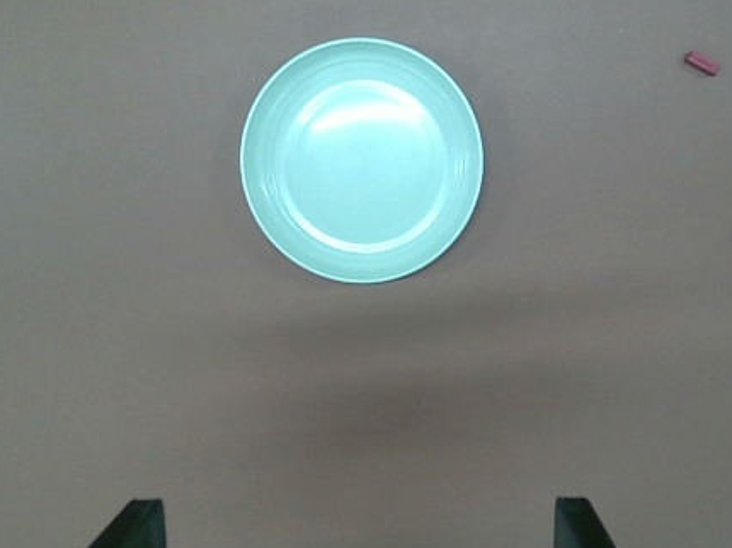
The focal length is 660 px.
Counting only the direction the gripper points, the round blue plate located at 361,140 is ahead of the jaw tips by 399 millimetres.
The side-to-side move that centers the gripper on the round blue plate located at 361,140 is 25 millimetres to the left.
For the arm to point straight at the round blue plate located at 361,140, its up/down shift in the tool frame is 130 millimetres up.
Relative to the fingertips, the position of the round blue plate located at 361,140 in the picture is higher.
